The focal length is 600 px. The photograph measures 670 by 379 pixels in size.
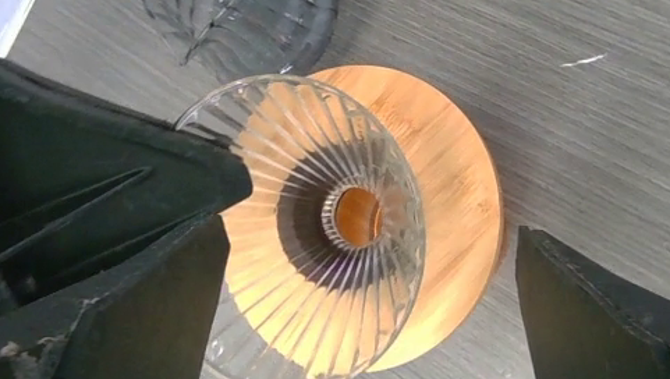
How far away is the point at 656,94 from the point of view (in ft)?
1.05

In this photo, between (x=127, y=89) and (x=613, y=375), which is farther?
(x=127, y=89)

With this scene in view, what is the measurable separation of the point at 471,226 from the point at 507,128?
15.6cm

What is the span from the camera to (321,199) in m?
0.25

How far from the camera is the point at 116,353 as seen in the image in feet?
0.31

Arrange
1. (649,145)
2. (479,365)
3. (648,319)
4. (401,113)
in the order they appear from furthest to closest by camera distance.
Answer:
(479,365)
(649,145)
(401,113)
(648,319)

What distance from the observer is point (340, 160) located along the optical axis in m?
0.24

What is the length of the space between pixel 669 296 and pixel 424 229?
17.8cm

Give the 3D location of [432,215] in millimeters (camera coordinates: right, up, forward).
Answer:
(37, -9, 222)

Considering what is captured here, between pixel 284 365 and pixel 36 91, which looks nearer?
pixel 36 91

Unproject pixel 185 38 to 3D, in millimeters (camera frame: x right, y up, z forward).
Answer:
(-88, 90, 362)

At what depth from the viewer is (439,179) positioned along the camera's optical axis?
222mm

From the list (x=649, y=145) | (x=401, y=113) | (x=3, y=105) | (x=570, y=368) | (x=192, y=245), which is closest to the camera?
(x=570, y=368)

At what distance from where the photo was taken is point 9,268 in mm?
166

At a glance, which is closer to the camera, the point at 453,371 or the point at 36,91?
the point at 36,91

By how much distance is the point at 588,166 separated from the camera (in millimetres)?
332

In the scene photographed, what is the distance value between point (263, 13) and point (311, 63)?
0.05 metres

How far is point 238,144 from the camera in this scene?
239 mm

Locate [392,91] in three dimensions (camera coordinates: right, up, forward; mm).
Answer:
(23, 38, 233)

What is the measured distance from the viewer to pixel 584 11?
1.115ft

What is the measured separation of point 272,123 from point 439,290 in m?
0.09

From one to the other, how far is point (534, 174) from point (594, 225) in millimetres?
44

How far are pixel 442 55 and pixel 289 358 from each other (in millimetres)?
219
